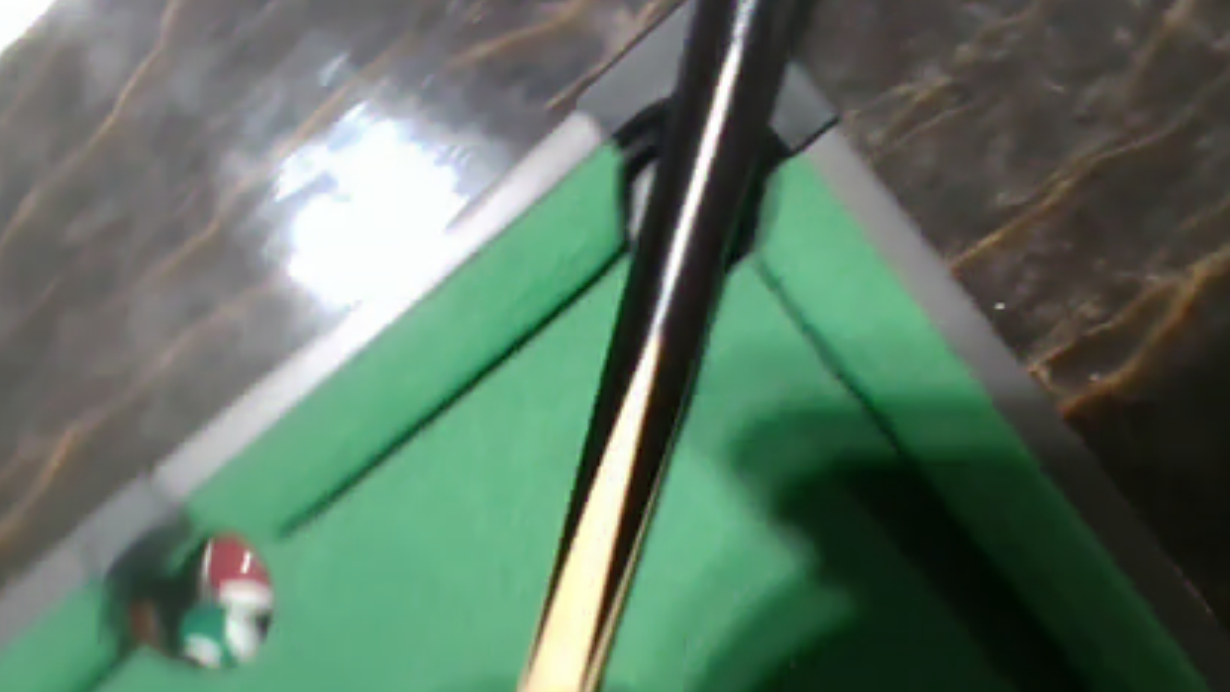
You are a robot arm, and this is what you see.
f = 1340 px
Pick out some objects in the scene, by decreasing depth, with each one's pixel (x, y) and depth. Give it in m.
red green billiard ball: [233, 574], 0.333 m
red green billiard ball: [212, 634], 0.326 m

